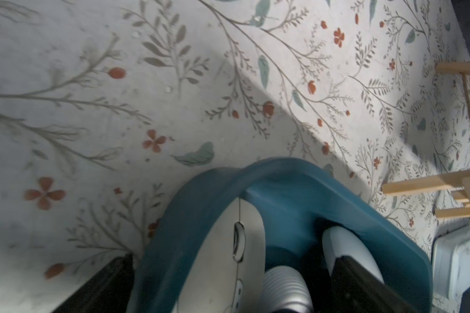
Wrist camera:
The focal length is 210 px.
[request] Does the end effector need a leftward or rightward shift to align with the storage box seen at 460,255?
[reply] Right.
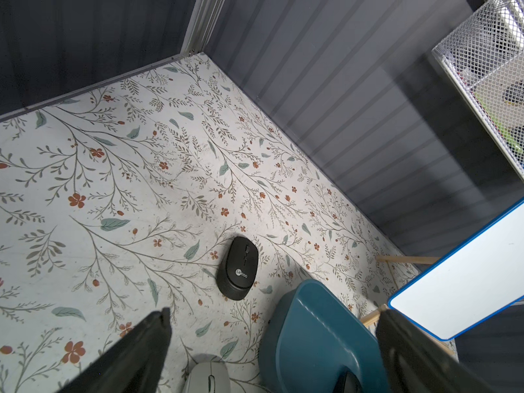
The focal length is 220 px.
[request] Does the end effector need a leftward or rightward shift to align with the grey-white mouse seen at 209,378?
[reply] Left.
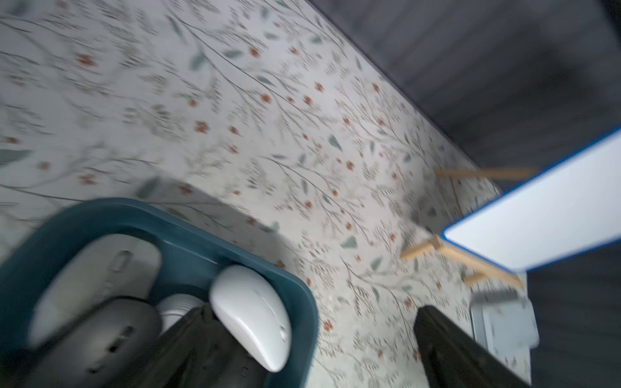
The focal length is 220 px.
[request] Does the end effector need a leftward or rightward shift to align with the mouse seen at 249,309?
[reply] Left.
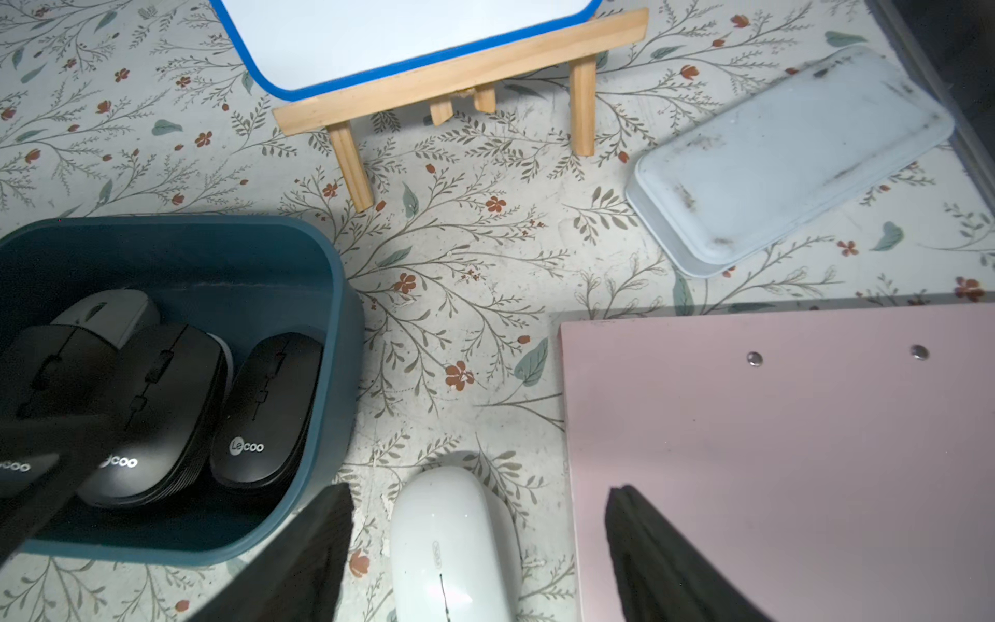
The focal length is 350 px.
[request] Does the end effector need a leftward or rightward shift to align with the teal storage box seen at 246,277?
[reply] Left.
